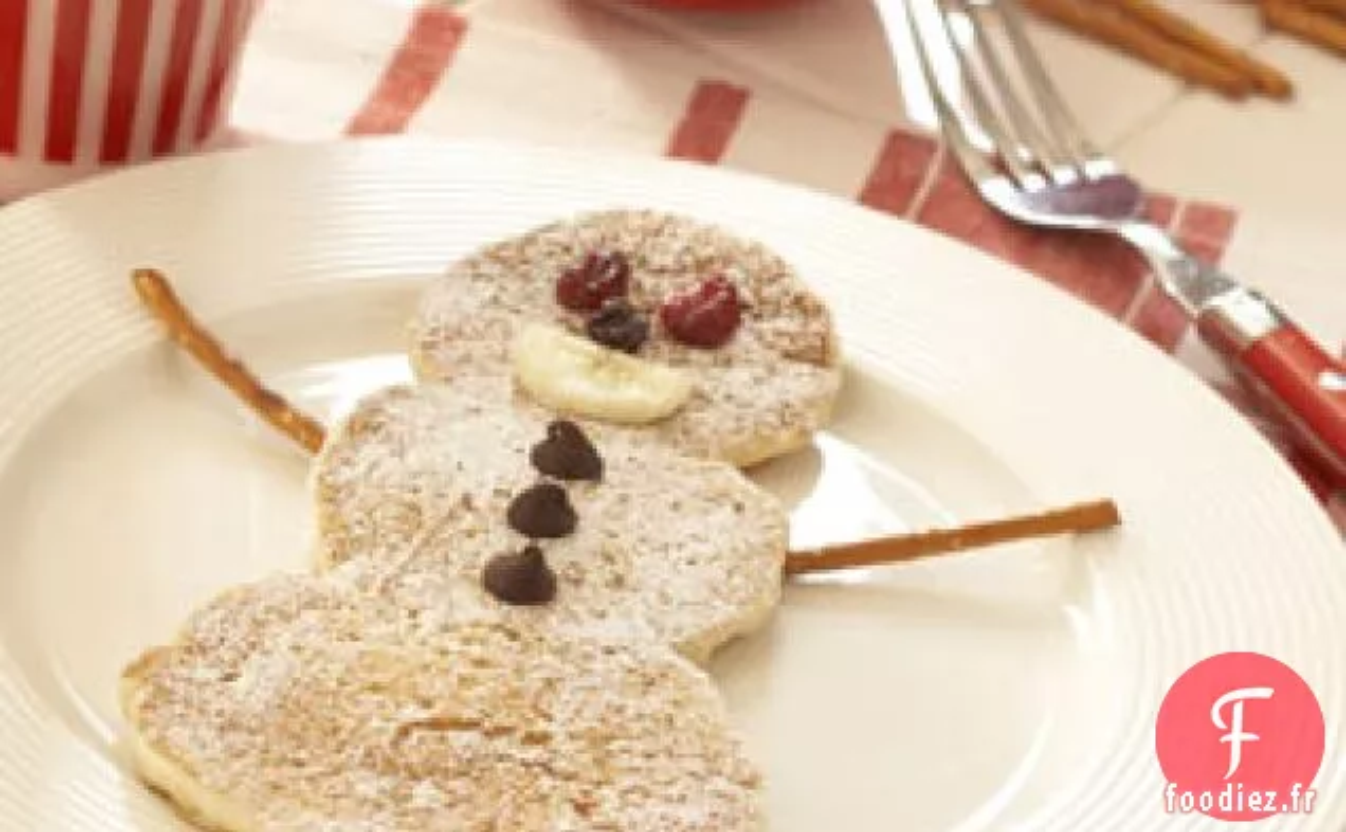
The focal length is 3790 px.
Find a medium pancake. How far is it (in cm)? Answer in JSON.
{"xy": [614, 551], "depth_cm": 63.5}
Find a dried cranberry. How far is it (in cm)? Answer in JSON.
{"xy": [703, 314], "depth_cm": 68.6}
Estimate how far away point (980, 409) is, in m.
0.696
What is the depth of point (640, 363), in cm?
67.6
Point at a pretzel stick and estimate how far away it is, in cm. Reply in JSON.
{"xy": [955, 538], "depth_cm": 65.7}
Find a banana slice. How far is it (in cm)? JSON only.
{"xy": [595, 377], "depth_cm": 67.0}
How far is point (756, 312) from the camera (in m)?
0.698
